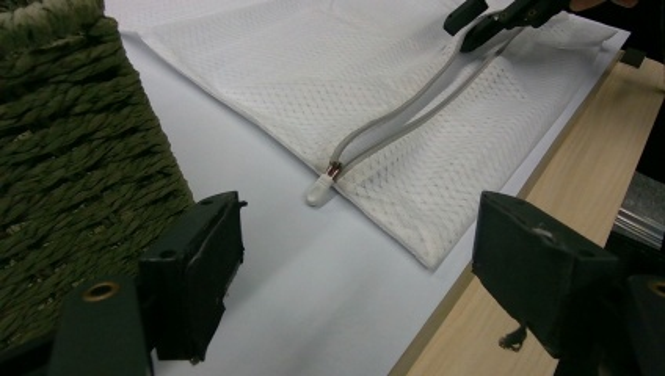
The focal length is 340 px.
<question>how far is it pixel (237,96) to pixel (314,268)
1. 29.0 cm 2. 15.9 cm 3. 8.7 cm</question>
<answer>2</answer>
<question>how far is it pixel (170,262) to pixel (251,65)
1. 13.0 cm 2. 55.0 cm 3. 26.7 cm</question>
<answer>3</answer>
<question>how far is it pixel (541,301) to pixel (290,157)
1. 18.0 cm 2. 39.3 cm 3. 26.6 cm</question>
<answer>1</answer>
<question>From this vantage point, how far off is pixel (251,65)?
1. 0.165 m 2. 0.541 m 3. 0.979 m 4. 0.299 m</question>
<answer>4</answer>
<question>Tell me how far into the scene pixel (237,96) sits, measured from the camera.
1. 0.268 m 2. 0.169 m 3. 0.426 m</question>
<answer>1</answer>
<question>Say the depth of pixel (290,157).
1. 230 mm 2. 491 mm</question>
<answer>1</answer>
